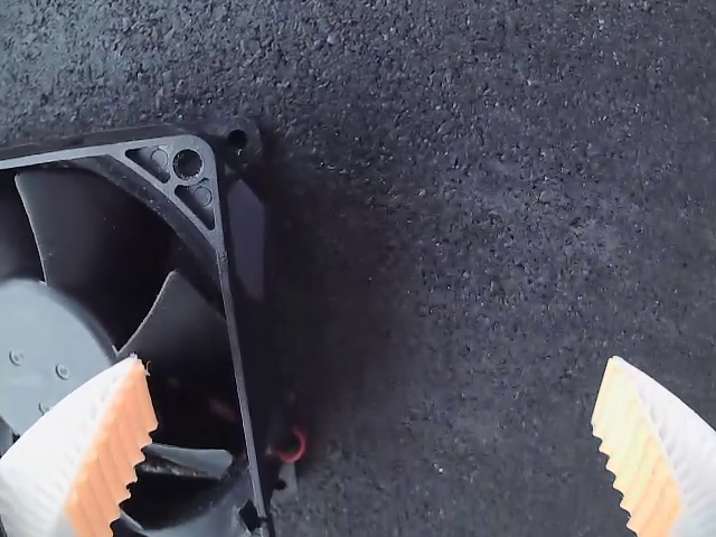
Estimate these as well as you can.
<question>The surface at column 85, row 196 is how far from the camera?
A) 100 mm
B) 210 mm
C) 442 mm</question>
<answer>A)</answer>
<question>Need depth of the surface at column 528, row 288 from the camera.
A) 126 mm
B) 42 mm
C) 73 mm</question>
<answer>A)</answer>
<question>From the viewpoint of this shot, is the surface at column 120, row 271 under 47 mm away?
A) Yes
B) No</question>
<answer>B)</answer>
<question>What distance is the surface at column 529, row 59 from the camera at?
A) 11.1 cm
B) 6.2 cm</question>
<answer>A)</answer>
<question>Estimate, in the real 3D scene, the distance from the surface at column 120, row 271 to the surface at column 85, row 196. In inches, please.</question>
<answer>0.6 in</answer>
